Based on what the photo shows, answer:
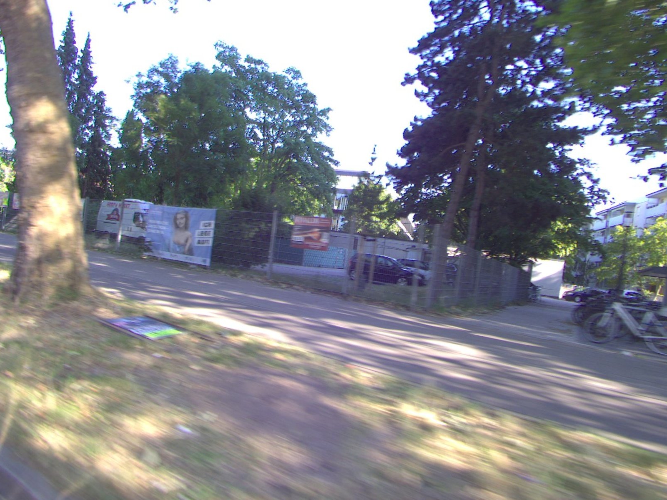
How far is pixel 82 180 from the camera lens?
98.6 ft

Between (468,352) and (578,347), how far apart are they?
9.52 ft

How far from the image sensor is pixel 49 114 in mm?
5234

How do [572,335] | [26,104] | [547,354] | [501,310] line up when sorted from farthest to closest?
[501,310] → [572,335] → [547,354] → [26,104]

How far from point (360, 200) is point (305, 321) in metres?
5.48

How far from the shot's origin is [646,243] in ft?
162

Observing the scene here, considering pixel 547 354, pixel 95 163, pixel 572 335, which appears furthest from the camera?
pixel 95 163

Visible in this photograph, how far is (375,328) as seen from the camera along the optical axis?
6.92m

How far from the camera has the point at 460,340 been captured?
22.1 ft

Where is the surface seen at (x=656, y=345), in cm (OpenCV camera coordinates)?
(654, 187, 839)

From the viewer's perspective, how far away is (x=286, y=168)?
34220mm

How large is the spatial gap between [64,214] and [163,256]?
9.06 m

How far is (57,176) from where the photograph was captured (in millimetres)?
5242

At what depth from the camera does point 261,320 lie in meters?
6.38

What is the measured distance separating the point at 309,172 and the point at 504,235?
51.4 feet

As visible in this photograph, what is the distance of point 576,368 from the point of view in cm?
570

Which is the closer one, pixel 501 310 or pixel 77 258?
pixel 77 258

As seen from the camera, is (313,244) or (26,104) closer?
(26,104)

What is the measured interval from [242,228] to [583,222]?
743 inches

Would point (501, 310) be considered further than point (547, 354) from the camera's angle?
Yes

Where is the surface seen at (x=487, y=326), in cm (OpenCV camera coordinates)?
(336, 161, 897)

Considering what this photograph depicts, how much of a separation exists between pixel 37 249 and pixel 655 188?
10.1 metres

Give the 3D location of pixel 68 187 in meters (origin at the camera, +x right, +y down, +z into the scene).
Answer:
(-3.49, -0.79, 5.38)
